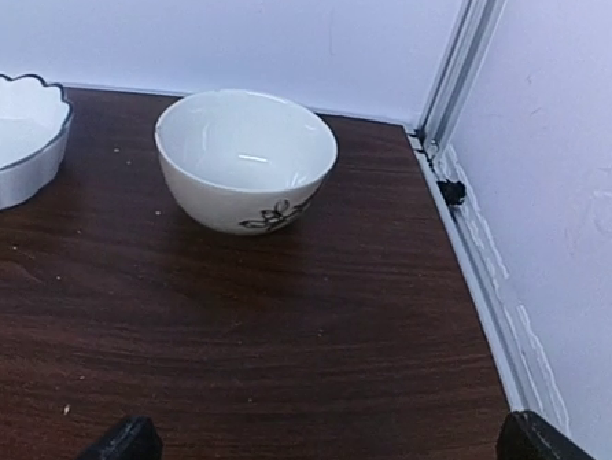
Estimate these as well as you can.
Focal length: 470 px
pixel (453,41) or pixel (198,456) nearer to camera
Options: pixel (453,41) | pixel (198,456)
pixel (198,456)
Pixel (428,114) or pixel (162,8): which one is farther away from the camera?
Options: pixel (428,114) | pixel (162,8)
pixel (428,114)
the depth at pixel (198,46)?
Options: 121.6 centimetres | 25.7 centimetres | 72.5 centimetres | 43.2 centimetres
43.2 centimetres
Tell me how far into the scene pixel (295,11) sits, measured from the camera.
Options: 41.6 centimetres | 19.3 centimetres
41.6 centimetres
